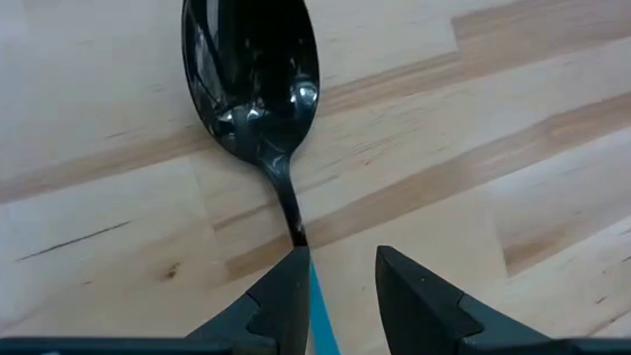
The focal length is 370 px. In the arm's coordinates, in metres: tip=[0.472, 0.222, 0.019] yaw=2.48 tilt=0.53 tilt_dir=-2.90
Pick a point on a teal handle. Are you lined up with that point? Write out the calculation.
Teal handle: pixel (323, 335)
Where the gripper would land: (319, 258)
Offset right in the image: about 0.002 m
Offset up in the image: about -0.028 m
Image right, in the arm's axes = (cos(yaw), sin(yaw)) = (cos(2.48), sin(2.48)) = (-0.789, 0.614)
Image up, in the arm's axes = (-sin(yaw), cos(yaw)) = (-0.614, -0.789)
Move = offset right * image right + offset up * image up = 0.002 * (-0.789, 0.614) + (-0.028) * (-0.614, -0.789) = (0.016, 0.023) m
Target = tip + move = (0.472, 0.222) + (0.016, 0.023) = (0.488, 0.245) m
Length of the move = sqrt(0.016^2 + 0.023^2) = 0.028 m
Lined up (within 0.02 m)? 0.028 >= 0.02, so no
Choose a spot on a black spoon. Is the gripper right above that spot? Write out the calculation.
Black spoon: pixel (249, 73)
Where the gripper would land: (319, 258)
Offset right in the image: about -0.028 m
Offset up in the image: about 0.058 m
Image right, in the arm's axes = (cos(yaw), sin(yaw)) = (cos(2.48), sin(2.48)) = (-0.789, 0.614)
Image up, in the arm's axes = (-sin(yaw), cos(yaw)) = (-0.614, -0.789)
Move = offset right * image right + offset up * image up = -0.028 * (-0.789, 0.614) + 0.058 * (-0.614, -0.789) = (-0.014, -0.063) m
Target = tip + move = (0.472, 0.222) + (-0.014, -0.063) = (0.458, 0.159) m
Length of the move = sqrt((-0.014)^2 + (-0.063)^2) = 0.065 m
Lined up (within 0.02 m)? 0.065 >= 0.02, so no
